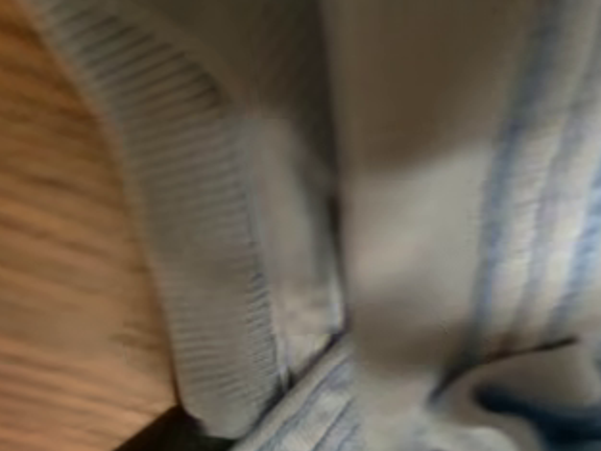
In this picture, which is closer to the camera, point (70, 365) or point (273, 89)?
point (273, 89)

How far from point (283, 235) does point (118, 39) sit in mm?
28

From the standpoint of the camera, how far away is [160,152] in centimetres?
7.4

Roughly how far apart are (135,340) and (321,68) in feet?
0.159

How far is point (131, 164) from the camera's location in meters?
0.076

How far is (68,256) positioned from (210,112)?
29mm

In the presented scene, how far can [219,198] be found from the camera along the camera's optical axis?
0.076 meters

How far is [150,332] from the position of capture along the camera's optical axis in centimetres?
9.0

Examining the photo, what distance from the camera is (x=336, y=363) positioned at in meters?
0.085

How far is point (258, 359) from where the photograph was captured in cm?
8.6

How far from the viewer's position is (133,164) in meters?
0.076

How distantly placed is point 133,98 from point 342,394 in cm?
4.7

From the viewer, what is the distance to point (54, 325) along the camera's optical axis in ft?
0.297

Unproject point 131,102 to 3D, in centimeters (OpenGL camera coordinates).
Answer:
(-1.9, 1.4, -7.2)

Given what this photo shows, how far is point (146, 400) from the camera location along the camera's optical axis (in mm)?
97

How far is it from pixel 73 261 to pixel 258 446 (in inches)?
1.44

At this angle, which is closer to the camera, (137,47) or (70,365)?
(137,47)

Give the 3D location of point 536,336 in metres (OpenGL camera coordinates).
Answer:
(0.031, -0.015, -0.080)

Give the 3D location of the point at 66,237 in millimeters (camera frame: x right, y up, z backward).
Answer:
(-30, -1, -83)
